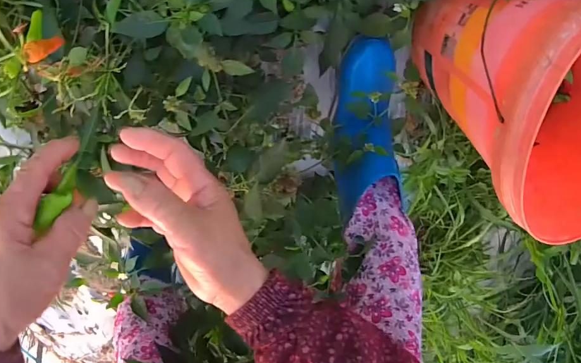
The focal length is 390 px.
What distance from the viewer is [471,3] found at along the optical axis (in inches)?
18.02

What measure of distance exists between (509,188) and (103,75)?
0.460 m

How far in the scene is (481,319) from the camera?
3.624ft

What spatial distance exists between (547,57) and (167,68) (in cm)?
43.8

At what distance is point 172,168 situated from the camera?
0.920 feet

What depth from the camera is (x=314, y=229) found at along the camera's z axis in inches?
17.81

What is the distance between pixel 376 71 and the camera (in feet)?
1.797

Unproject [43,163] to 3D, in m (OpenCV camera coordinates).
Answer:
(-0.161, -0.011, 0.218)

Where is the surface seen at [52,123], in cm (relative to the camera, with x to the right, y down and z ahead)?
(-34.4, -8.6, 48.9)

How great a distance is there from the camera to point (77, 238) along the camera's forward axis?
0.748ft

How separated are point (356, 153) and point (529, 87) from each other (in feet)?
0.823

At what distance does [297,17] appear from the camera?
0.447 meters

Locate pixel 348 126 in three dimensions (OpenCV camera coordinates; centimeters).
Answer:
(8.6, -7.9, 56.0)

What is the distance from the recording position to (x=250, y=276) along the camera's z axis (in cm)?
26.8

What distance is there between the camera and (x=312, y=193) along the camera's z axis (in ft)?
2.444
